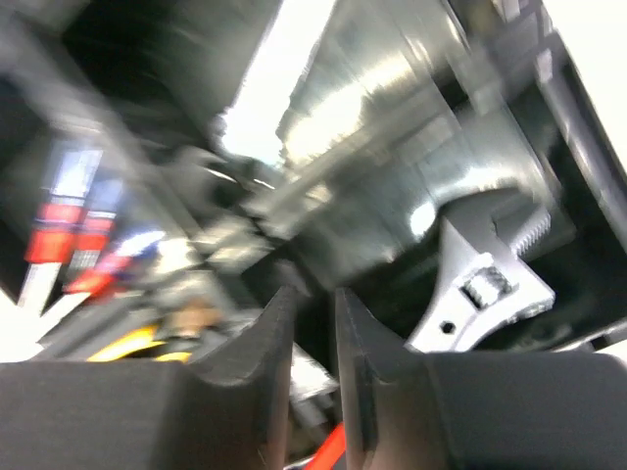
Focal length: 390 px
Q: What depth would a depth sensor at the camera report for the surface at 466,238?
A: I'd estimate 19.4cm.
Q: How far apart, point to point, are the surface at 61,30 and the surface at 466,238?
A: Roughly 20.8cm.
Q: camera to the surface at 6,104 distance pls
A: Approximately 21.0cm.
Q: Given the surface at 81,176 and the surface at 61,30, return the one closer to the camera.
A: Looks like the surface at 61,30.
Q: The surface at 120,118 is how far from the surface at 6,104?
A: It's about 10.3cm.
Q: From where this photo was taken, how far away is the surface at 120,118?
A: 16.2cm or so.
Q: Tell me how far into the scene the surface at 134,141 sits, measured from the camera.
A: Maybe 16.3cm.
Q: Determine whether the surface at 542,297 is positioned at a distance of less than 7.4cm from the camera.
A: No
